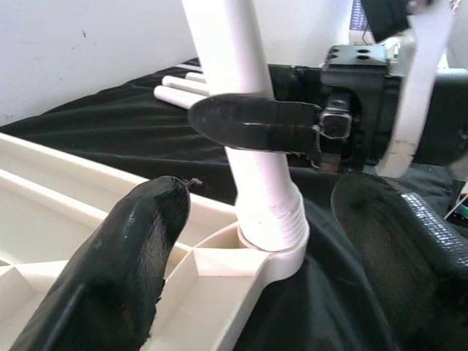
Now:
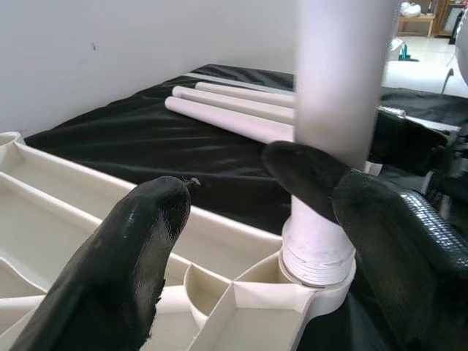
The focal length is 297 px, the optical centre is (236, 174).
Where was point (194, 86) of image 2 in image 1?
[184, 76]
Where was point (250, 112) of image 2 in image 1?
hidden
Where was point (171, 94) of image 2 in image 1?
[161, 84]
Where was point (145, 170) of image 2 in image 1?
[131, 156]
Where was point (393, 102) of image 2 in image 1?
hidden
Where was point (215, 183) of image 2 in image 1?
[200, 169]
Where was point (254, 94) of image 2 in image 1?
hidden
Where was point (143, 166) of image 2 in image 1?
[130, 152]
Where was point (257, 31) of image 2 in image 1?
hidden
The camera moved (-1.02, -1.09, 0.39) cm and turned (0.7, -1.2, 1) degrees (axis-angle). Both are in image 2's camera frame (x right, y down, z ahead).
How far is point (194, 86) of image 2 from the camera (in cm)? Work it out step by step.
In image 1: (184, 76)
Lens distortion: small
With the camera's turn undone = (184, 76) rotated by (-0.7, 1.2, -1) degrees = (189, 81)
Parallax in x = 189 - 194 = -5 px, too small to triangulate
Estimated depth ≈ 61.8 cm
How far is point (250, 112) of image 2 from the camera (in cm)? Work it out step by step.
In image 1: hidden, so can't triangulate
Estimated depth ≈ 44.7 cm
